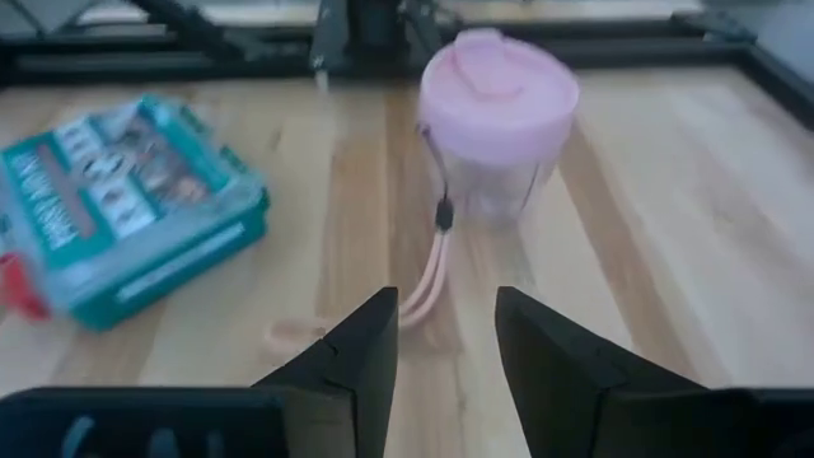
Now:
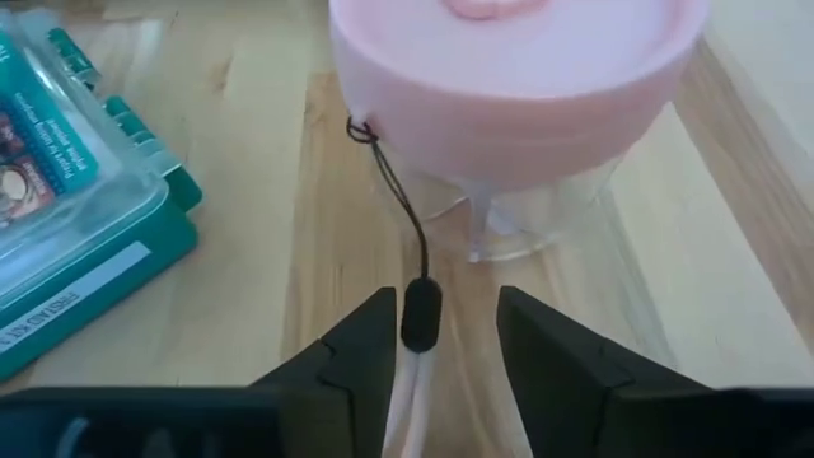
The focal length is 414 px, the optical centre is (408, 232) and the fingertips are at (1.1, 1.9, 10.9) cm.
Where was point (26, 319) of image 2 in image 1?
[168, 265]
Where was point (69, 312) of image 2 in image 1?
[194, 262]
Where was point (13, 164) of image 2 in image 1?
[185, 176]
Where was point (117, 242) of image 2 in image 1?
[231, 220]
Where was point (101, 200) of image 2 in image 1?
[226, 197]
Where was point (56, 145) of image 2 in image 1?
[206, 168]
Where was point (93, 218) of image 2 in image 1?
[223, 206]
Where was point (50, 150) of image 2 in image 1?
[205, 169]
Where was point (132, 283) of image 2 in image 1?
[231, 248]
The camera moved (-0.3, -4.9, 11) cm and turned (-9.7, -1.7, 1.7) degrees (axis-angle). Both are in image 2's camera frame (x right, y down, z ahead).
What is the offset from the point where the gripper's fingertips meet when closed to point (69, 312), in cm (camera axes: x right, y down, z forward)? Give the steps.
In image 1: (194, 262)
Lens distortion: small
With the camera's turn undone = (194, 262) rotated by (9.7, 1.7, -1.7) degrees = (209, 198)
Parallax in x = 209 - 69 = 140 px
Pixels from centre = 209 - 408 = -199 px
Depth = (focal length * move right - pixels from centre * move ahead) / parallax = (414 * (-0.3) - (-199) * 11) / 140 = (-124.2 - (-2189)) / 140 = 2064.8 / 140 = 14.7 cm
Right of the camera ≈ -12.2 cm
Down from the camera ≈ 2.9 cm
From the fingertips = (right, down, depth) - fingertips = (-12.2, 2.9, 14.7) - (1.1, 1.9, 10.9) = (-13.3, 1.0, 3.8) cm
Is that point where the fingertips would close? no
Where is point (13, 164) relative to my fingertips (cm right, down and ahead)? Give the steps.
In image 1: (185, 176)
Lens distortion: small
With the camera's turn undone = (185, 176) rotated by (9.7, 1.7, -1.7) degrees = (190, 110)
Parallax in x = 190 - 13 = 177 px
Pixels from centre = 190 - 408 = -218 px
Depth = (focal length * move right - pixels from centre * move ahead) / parallax = (414 * (-0.3) - (-218) * 11) / 177 = (-124.2 - (-2398)) / 177 = 2273.8 / 177 = 12.8 cm
Right of the camera ≈ -12.4 cm
Down from the camera ≈ -2.1 cm
From the fingertips = (right, down, depth) - fingertips = (-12.4, -2.1, 12.8) - (1.1, 1.9, 10.9) = (-13.5, -4.0, 1.9) cm
Is that point where the fingertips would close? no
